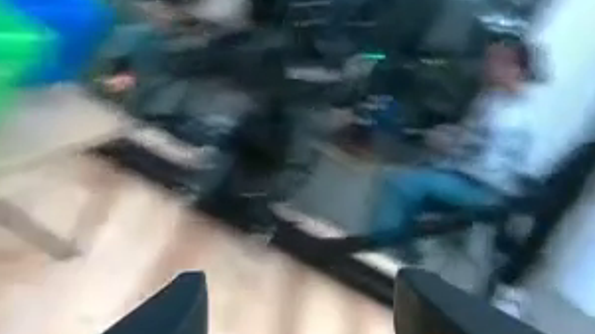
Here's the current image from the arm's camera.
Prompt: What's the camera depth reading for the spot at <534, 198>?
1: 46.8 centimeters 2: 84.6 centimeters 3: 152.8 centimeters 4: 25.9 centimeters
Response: 2

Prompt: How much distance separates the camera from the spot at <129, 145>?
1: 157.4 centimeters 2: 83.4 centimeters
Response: 2

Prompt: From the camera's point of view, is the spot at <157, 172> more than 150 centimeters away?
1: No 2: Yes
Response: 1

